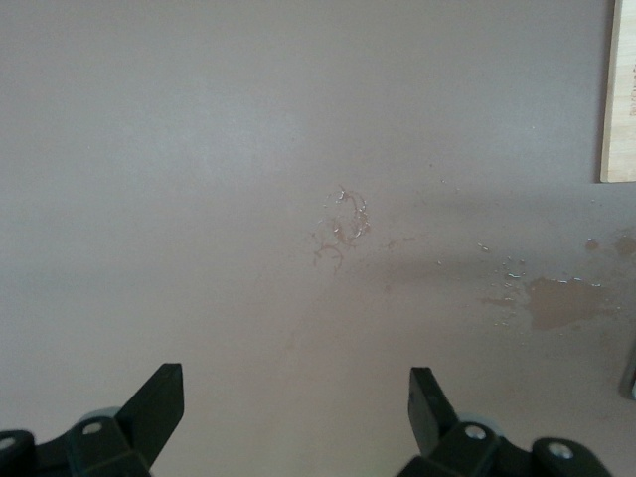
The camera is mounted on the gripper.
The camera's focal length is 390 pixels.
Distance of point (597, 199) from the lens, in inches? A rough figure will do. around 21 inches
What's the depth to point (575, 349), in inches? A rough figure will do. around 23 inches
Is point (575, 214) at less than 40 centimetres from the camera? nope
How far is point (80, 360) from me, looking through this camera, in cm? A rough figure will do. around 63 centimetres
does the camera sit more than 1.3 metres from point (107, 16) nope
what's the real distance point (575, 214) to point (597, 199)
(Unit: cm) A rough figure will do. around 3 centimetres
